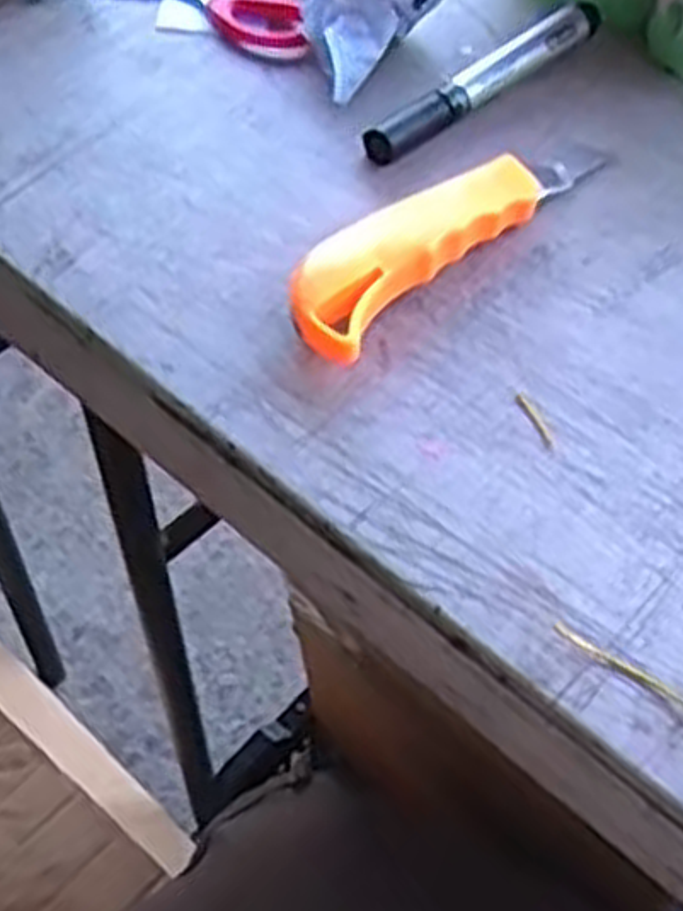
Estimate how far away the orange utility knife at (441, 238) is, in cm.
47.7
